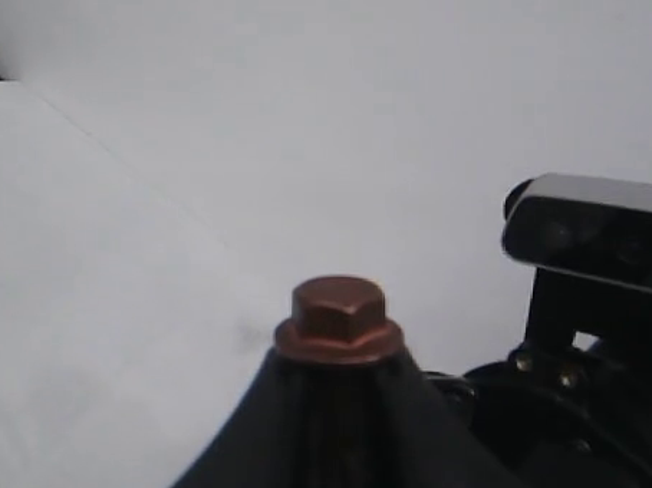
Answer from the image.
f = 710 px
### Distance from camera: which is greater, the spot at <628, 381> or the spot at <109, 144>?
the spot at <109, 144>

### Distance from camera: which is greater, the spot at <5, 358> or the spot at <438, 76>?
the spot at <438, 76>

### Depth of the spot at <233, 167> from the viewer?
68.4 cm

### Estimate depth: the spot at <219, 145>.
68.2 cm

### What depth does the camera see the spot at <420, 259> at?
65.3 cm

